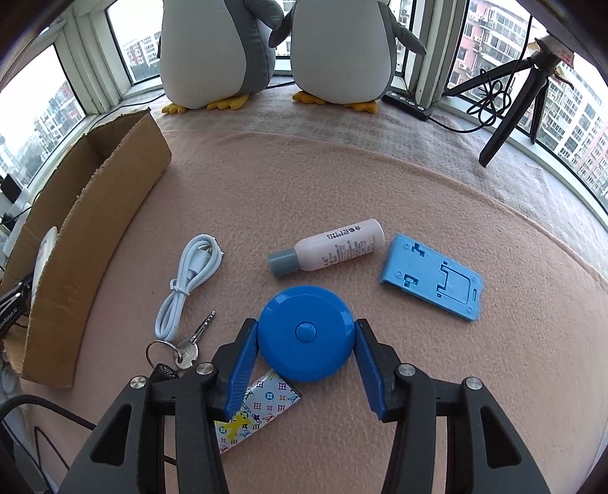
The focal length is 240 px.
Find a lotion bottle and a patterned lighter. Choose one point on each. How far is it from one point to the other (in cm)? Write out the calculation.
Lotion bottle: at (326, 252), depth ≈ 13.4 cm
Patterned lighter: at (258, 412), depth ≈ 10.4 cm
Difference in the image plane ≈ 9.2 cm
Depth difference = 13.4 - 10.4 = 3.0 cm
Straight-line distance = sqrt(difference in the image plane^2 + depth difference^2) = sqrt(9.2^2 + 3.0^2) = 9.7 cm
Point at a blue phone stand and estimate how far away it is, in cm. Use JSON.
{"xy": [433, 275], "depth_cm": 13.7}
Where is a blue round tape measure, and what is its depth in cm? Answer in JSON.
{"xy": [306, 333], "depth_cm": 10.7}
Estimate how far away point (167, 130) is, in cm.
23.7
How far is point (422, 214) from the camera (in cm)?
16.4
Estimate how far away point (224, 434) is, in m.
0.098
